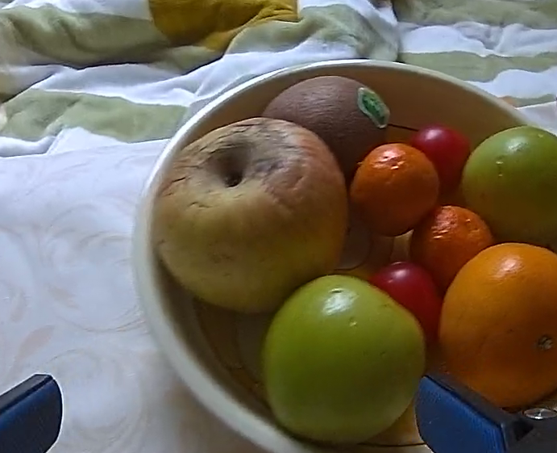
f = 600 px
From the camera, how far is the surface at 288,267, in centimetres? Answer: It's 19.2 cm away.
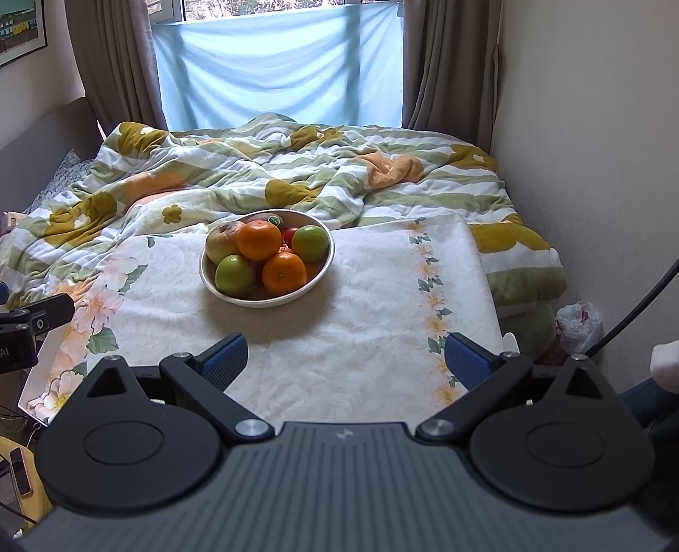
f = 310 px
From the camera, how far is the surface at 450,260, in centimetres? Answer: It's 46.0 cm away.
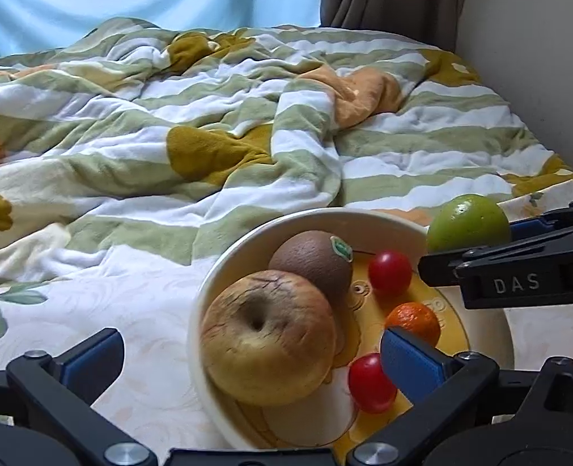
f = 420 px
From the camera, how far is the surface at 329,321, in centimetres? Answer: It's 20.7 cm away.
